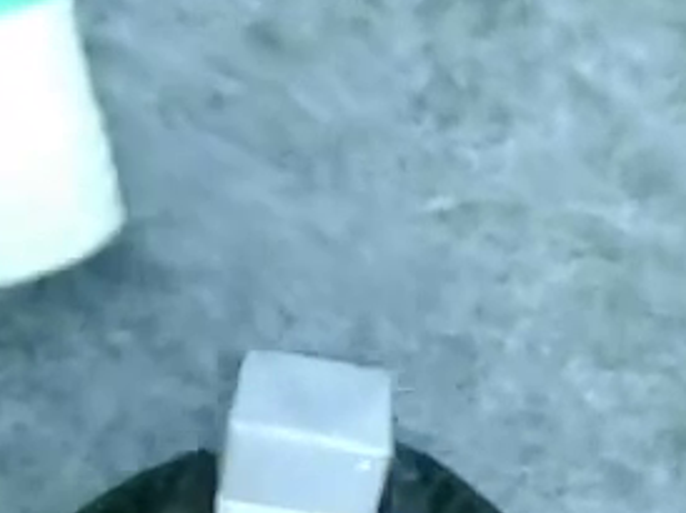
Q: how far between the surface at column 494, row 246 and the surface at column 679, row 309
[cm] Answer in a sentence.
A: The straight-line distance between the surface at column 494, row 246 and the surface at column 679, row 309 is 2.0 centimeters.
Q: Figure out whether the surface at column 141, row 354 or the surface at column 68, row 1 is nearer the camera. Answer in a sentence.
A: Comparing the surface at column 68, row 1 with the surface at column 141, row 354, the nearer to the camera is the surface at column 68, row 1.
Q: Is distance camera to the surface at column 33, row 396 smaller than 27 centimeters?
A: yes
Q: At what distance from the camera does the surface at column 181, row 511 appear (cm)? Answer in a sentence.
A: Judging by eye, the surface at column 181, row 511 is 11.0 centimeters from the camera.
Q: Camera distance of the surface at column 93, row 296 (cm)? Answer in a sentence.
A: From the lens, the surface at column 93, row 296 is about 11.4 centimeters away.
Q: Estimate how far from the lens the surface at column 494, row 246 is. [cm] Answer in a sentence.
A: In camera coordinates, the surface at column 494, row 246 has a depth of 11.2 centimeters.
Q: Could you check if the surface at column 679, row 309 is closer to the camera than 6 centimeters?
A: no
